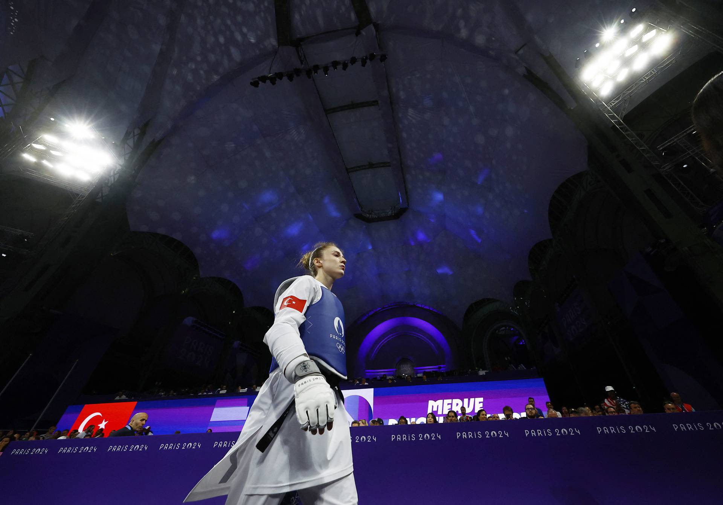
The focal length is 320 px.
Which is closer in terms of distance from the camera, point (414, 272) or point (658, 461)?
point (658, 461)

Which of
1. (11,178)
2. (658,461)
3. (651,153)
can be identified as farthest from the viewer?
(11,178)

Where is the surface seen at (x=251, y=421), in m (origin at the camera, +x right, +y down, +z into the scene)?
(-0.50, 0.77, 1.46)

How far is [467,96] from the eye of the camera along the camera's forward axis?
11.2 m

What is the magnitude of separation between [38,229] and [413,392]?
15962mm

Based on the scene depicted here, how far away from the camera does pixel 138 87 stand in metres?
10.4

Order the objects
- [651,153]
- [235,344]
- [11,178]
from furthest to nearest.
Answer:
[235,344] → [11,178] → [651,153]

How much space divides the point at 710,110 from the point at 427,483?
3868mm

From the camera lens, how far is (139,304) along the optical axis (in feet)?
53.5

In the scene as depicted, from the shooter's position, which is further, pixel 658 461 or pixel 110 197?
pixel 110 197

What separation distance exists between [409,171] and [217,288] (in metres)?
12.5

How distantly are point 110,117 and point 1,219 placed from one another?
634cm

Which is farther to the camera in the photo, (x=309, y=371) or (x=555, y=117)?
(x=555, y=117)

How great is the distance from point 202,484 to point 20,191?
17.2 meters

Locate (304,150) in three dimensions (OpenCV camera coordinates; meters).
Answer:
(-2.48, -4.43, 13.84)

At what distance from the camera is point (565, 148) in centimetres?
1005

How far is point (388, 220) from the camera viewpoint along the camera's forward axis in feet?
57.2

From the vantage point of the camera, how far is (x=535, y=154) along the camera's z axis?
10945 millimetres

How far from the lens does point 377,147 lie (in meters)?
14.2

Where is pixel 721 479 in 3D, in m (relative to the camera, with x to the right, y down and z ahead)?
(3.41, 2.15, 3.01)

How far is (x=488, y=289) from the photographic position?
17.9 metres

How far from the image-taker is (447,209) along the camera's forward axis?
15898 millimetres

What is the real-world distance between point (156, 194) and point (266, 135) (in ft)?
16.3
